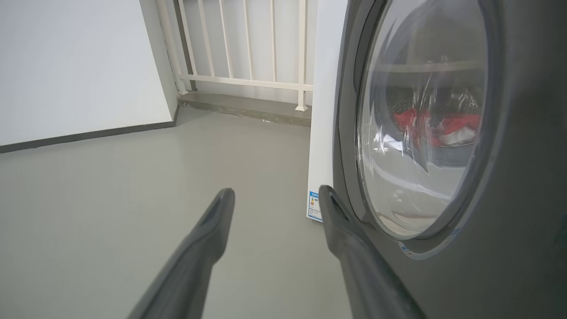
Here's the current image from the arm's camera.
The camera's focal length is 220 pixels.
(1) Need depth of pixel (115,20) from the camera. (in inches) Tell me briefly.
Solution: From the viewpoint of this photo, pixel (115,20) is 43.5 in away.
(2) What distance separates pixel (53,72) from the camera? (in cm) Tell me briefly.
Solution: The camera sees pixel (53,72) at a depth of 112.5 cm.
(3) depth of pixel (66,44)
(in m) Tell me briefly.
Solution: Pixel (66,44) is at a depth of 1.088 m.
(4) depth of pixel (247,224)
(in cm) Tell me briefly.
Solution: The camera sees pixel (247,224) at a depth of 68.9 cm.
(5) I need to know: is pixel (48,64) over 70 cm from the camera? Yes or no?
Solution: yes
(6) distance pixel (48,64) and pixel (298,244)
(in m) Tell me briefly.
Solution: In the real scene, pixel (48,64) and pixel (298,244) are separated by 1.632 m, point to point.
